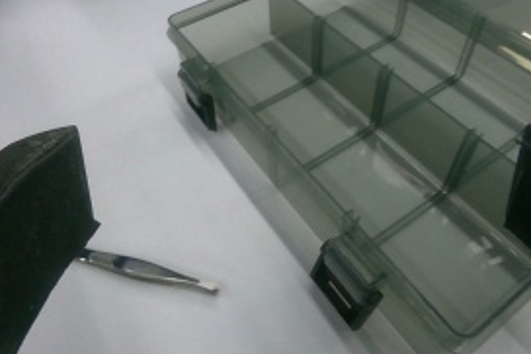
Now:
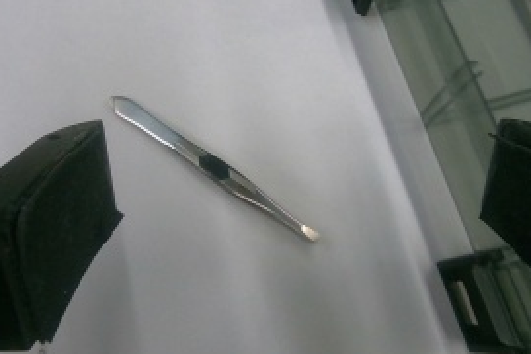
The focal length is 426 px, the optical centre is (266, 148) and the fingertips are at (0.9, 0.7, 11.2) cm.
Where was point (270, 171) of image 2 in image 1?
[170, 254]
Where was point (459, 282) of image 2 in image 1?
[329, 282]
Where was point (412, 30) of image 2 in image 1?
[246, 132]
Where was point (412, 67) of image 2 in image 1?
[252, 150]
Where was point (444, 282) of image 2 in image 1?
[319, 287]
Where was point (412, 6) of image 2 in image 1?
[240, 119]
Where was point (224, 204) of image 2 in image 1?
[137, 291]
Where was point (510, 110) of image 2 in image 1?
[323, 166]
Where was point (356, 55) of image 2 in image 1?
[217, 158]
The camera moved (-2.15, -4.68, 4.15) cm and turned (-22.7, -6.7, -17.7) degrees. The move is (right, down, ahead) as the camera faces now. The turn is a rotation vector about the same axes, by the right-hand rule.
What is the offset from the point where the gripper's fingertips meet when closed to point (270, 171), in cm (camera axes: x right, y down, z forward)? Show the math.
Same point in image 1: (170, 254)
Lens distortion: small
Corrected for the turn = (170, 254) rotated by (22.7, 6.7, 17.7) degrees = (221, 59)
Shift in y = 59 - 171 = -112 px
Pixels from centre = 59 - 148 = -89 px
Depth = (focal length · move down - pixels from centre · move ahead) / shift = (426 · (-4.68) - (-89) · 4.15) / (-112) = (-1993.68 - (-369.35)) / (-112) = -1624.33 / (-112) = 14.5 cm
Right of the camera = (x - centre x) · depth / focal length = (270 - 266) · 14.5 / 426 = 0.1 cm
Down from the camera = (y - centre y) · depth / focal length = (171 - 148) · 14.5 / 426 = 0.8 cm
Offset = (right, down, depth) - fingertips = (0.1, 0.8, 14.5) - (0.9, 0.7, 11.2) = (-0.8, 0.1, 3.3) cm
Would the fingertips close on that exact spot? no
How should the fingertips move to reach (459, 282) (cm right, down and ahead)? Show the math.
Same point in image 1: (329, 282)
Lens distortion: small
Corrected for the turn = (329, 282) rotated by (22.7, 6.7, 17.7) degrees = (359, 132)
Shift in y = 132 - 282 = -150 px
Pixels from centre = 132 - 148 = -16 px
Depth = (focal length · move down - pixels from centre · move ahead) / shift = (426 · (-4.68) - (-16) · 4.15) / (-150) = (-1993.68 - (-66.4)) / (-150) = -1927.28 / (-150) = 12.8 cm
Right of the camera = (x - centre x) · depth / focal length = (459 - 266) · 12.8 / 426 = 5.8 cm
Down from the camera = (y - centre y) · depth / focal length = (282 - 148) · 12.8 / 426 = 4.0 cm
Offset = (right, down, depth) - fingertips = (5.8, 4.0, 12.8) - (0.9, 0.7, 11.2) = (4.9, 3.3, 1.6) cm
Would the fingertips close on that exact spot? no
